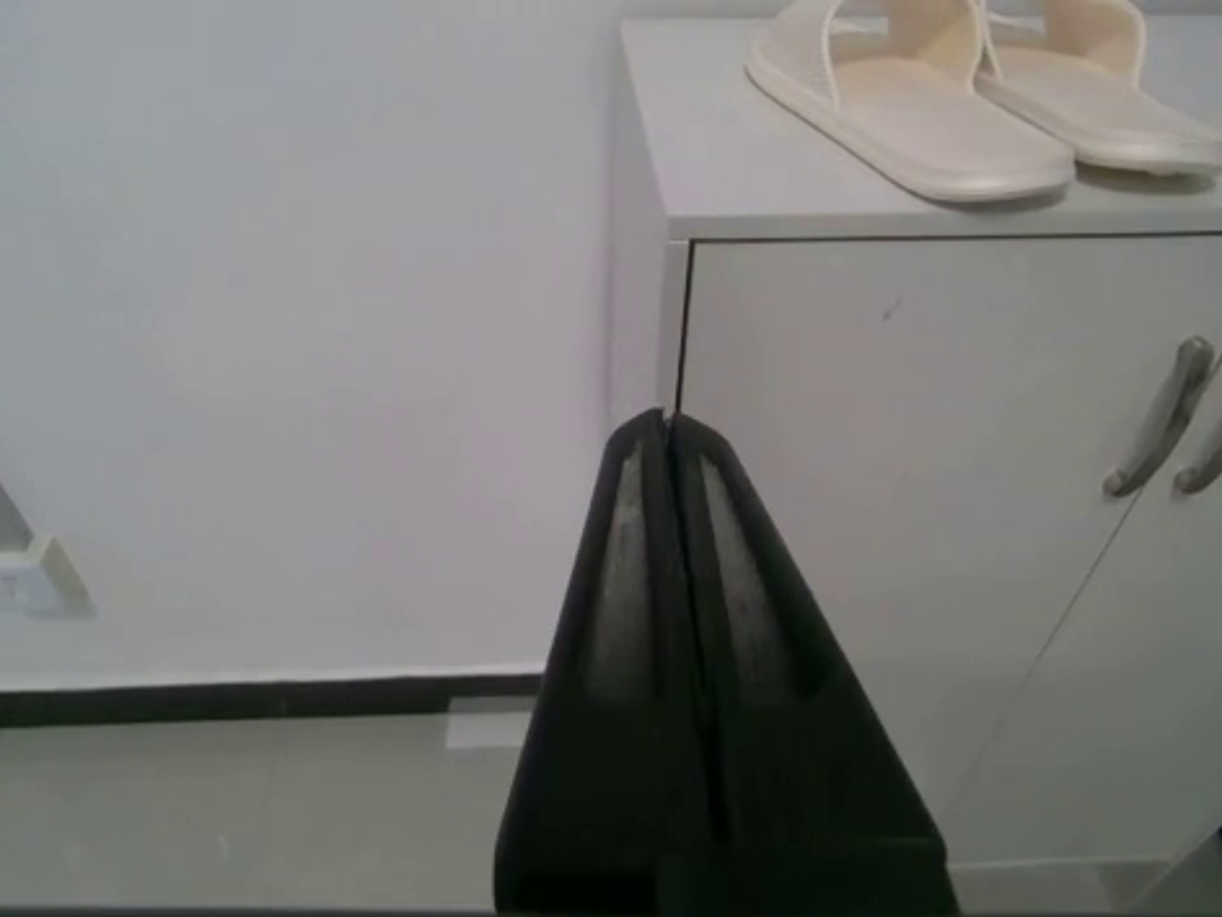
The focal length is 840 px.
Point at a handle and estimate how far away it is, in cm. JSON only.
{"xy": [1197, 353], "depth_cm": 40.7}
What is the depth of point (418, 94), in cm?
60.9
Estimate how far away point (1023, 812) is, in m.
0.752
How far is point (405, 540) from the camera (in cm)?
87.9
